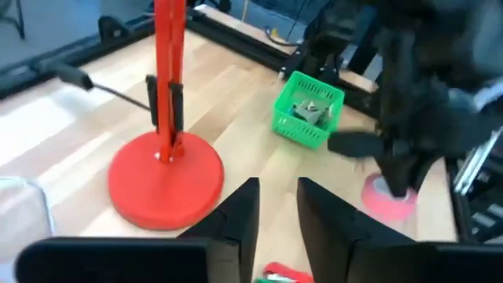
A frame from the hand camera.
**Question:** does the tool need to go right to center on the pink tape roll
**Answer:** yes

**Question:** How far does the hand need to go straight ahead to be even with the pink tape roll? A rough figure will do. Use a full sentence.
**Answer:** Moving straight along its axis, the tool tip reaches the level of the pink tape roll after 20 centimeters.

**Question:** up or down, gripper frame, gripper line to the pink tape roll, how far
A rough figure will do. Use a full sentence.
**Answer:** On the wrist cam picture, the pink tape roll is away from where the fingers aim, vertically, by 15 centimeters down.

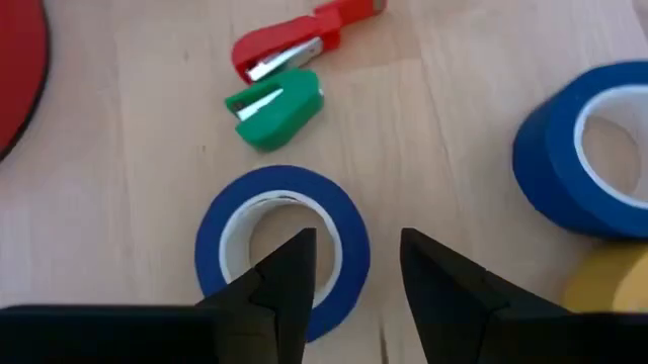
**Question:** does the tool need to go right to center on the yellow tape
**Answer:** yes

